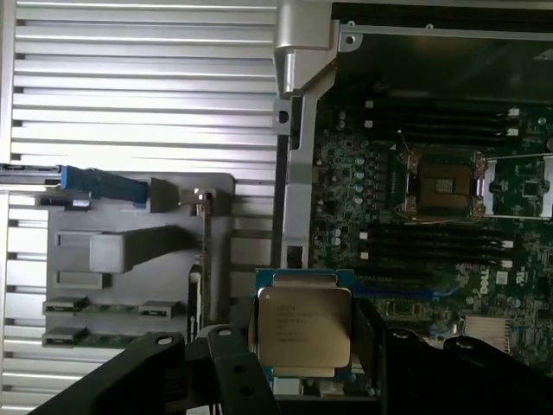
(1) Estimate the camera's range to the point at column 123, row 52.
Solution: ~40.0 cm
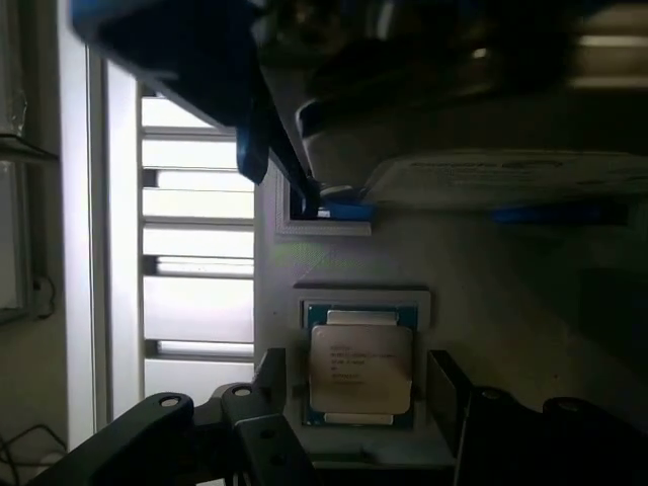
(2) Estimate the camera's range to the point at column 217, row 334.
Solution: ~18.6 cm
